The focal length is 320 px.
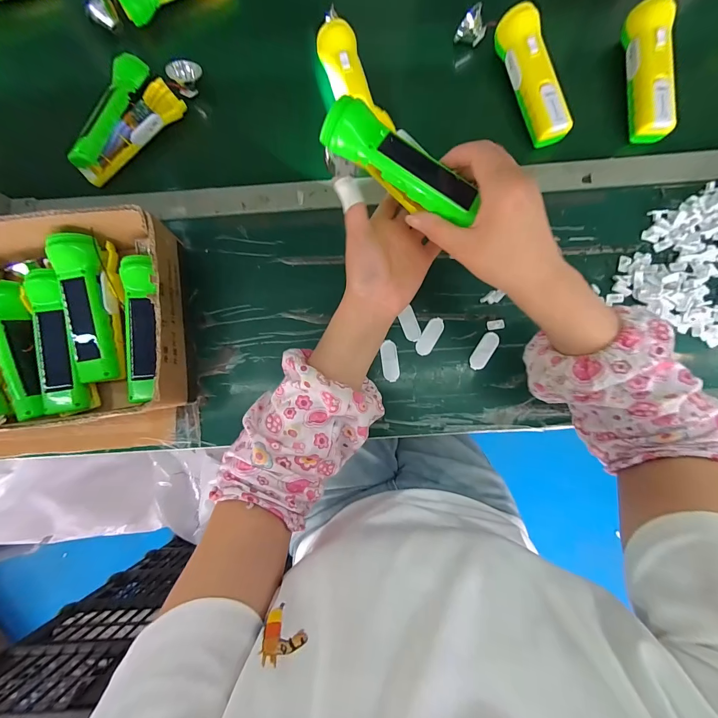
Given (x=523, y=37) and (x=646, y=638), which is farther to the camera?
(x=523, y=37)

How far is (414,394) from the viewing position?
0.395 meters

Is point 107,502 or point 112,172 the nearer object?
point 112,172

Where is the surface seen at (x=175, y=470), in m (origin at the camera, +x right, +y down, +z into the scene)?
(-0.471, 0.287, 0.823)

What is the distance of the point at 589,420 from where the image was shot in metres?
0.326

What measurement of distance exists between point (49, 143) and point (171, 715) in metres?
0.858

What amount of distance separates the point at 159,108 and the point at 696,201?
2.302ft

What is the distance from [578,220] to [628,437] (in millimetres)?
279

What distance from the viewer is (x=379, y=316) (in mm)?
307

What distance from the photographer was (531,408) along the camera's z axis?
15.46 inches

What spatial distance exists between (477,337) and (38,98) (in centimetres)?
85.3

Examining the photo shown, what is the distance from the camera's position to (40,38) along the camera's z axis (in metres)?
0.529

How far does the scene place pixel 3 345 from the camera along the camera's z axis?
1.158 ft

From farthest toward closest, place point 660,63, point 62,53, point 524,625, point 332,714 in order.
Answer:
point 62,53 → point 660,63 → point 524,625 → point 332,714

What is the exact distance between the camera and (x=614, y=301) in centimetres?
39.6

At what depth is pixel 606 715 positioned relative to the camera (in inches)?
5.88

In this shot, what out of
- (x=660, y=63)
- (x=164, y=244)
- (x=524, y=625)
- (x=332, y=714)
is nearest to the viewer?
(x=332, y=714)

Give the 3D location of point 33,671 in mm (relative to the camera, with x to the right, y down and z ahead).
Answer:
(-532, 511, 523)

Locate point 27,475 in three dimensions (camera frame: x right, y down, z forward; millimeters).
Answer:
(-607, 214, 588)

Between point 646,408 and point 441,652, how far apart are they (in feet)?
0.814

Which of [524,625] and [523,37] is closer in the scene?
[524,625]

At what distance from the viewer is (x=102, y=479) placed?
0.772 metres

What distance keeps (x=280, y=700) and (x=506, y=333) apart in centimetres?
38.4
